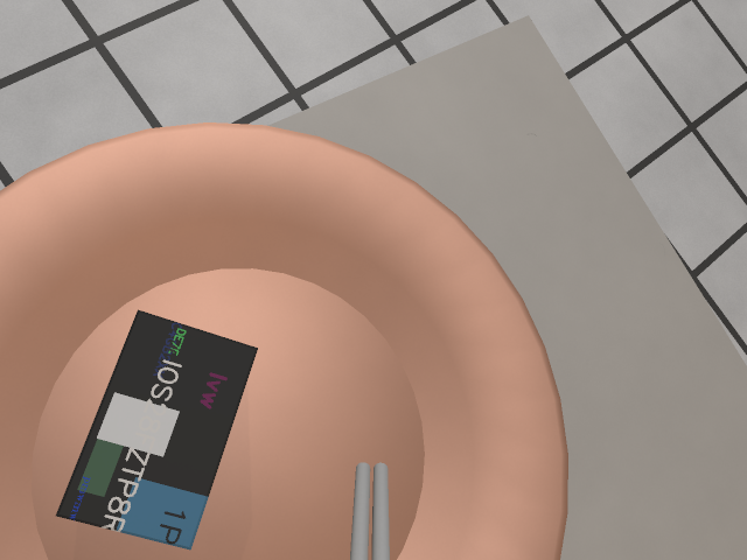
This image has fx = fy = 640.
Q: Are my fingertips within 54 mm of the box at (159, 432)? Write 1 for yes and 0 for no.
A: 0
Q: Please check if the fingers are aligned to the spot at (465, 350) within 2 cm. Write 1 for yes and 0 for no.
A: 0
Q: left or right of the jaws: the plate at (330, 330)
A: left
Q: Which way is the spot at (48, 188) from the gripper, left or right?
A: left
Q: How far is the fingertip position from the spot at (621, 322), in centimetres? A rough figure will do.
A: ~20 cm
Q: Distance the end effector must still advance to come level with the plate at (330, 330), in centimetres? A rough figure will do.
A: ~12 cm
